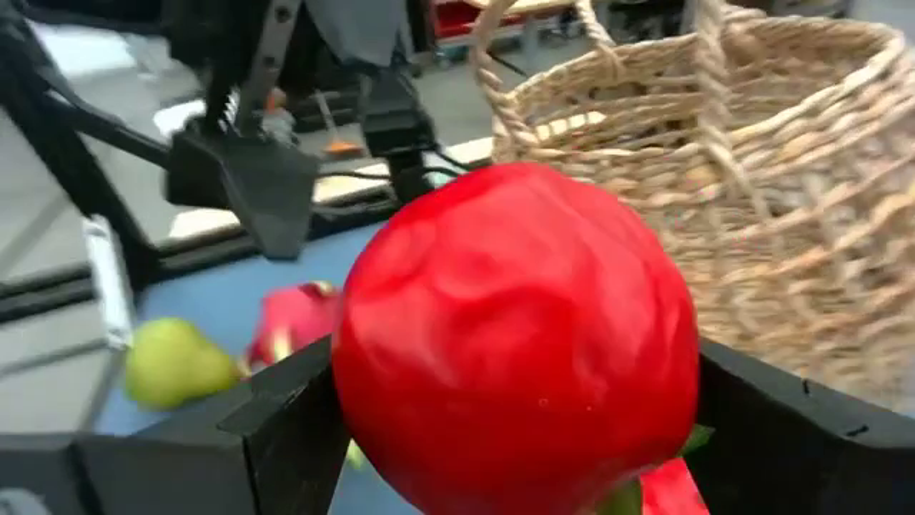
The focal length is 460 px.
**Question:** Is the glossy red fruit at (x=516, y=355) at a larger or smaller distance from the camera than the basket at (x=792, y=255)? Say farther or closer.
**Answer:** Closer

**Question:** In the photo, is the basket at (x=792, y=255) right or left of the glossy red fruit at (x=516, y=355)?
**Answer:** Right

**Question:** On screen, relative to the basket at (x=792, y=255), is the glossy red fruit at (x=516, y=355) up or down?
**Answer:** Down

